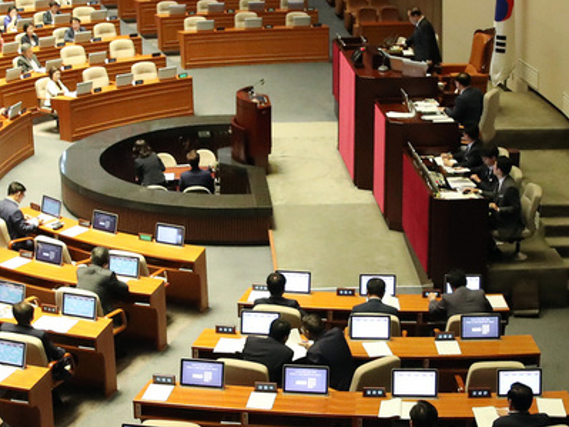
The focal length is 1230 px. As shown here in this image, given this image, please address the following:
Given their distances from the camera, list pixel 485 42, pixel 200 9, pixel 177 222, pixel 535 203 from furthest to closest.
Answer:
pixel 200 9 → pixel 485 42 → pixel 177 222 → pixel 535 203

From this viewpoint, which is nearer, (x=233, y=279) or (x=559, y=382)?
(x=559, y=382)

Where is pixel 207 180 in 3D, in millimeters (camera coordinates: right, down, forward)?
(-886, -385, 14508)

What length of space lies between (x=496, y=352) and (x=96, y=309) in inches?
130

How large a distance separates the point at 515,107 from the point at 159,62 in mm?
6205

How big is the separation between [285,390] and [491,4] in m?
9.47

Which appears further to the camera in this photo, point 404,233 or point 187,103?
point 187,103

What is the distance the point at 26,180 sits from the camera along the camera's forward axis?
15710 millimetres

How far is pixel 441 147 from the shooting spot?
12957mm

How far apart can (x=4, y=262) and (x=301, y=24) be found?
11243 mm

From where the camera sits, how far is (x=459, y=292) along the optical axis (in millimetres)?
9908

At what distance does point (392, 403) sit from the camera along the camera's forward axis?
27.4ft

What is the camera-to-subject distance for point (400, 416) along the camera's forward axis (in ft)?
26.8

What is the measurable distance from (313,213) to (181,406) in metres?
5.66

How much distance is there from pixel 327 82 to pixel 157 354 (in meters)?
10.0

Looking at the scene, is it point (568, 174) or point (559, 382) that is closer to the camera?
point (559, 382)

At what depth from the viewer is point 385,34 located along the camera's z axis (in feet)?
70.2

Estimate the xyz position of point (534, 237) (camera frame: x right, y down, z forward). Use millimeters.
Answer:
(2464, 244, 12034)

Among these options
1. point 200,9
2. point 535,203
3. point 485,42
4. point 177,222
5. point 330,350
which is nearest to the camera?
point 330,350

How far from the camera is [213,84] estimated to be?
2013 centimetres

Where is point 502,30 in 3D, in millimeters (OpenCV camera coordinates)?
(2719, -2282, 15159)

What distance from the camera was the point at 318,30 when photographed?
855 inches

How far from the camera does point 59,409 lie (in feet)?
32.5
